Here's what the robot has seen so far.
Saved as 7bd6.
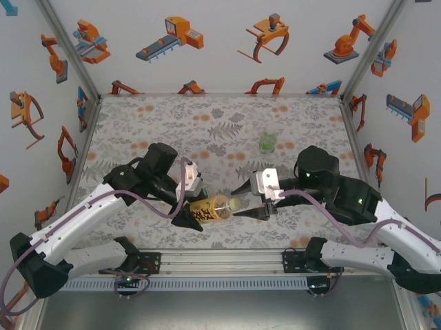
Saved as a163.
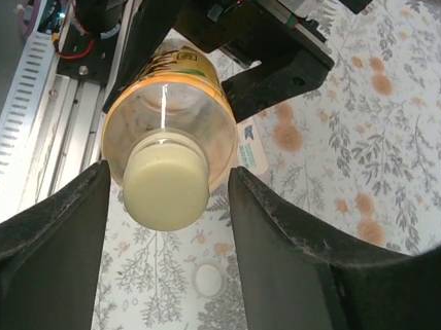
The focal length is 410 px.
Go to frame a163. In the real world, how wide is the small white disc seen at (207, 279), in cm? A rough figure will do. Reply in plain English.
The small white disc seen at (207, 279) measures 3 cm across.
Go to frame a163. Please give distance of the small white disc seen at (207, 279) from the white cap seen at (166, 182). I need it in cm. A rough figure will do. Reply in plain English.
The vector from the small white disc seen at (207, 279) to the white cap seen at (166, 182) has a length of 39 cm.
